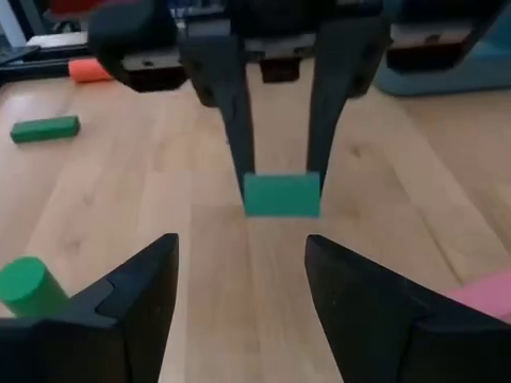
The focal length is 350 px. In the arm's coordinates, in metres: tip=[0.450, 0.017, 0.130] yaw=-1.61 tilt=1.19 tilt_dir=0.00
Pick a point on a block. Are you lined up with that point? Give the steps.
Block: at (34, 131)
Spot straight below the gripper: below the image
Gap right in the image ≈ -0.226 m
Gap up in the image ≈ 0.275 m
Image right, in the arm's axes = (cos(yaw), sin(yaw)) = (cos(-1.61), sin(-1.61)) = (-0.039, -0.999)
Image up, in the arm's axes = (-sin(yaw), cos(yaw)) = (0.999, -0.039)
Move = gap right · image right + gap up · image up = -0.226 · (-0.039, -0.999) + 0.275 · (0.999, -0.039) = (0.284, 0.215) m
Target = tip + move = (0.450, 0.017) + (0.284, 0.215) = (0.734, 0.232) m
Length of the move = √(0.284² + 0.215²) = 0.356 m
Lined up (within 0.02 m)? 0.356 ≥ 0.02, so no
